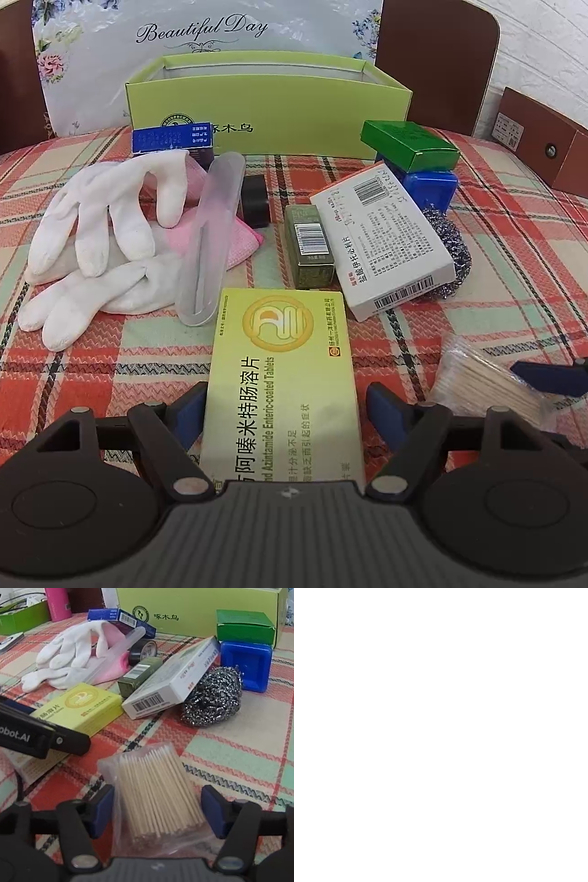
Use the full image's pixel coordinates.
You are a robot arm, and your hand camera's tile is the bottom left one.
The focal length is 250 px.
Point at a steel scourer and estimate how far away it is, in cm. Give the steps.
Position in the image: (210, 700)
Edges: (196, 684), (235, 713)
Size in pixels = sqrt((235 - 196)**2 + (713 - 684)**2) = 49 px
Real size ~ 4.4 cm
Distance from the camera = focal length * real size / size in pixels = 250 * 4.4 / 49 = 22.4 cm
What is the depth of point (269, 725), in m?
0.215
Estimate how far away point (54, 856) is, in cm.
14.3
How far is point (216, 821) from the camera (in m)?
0.097
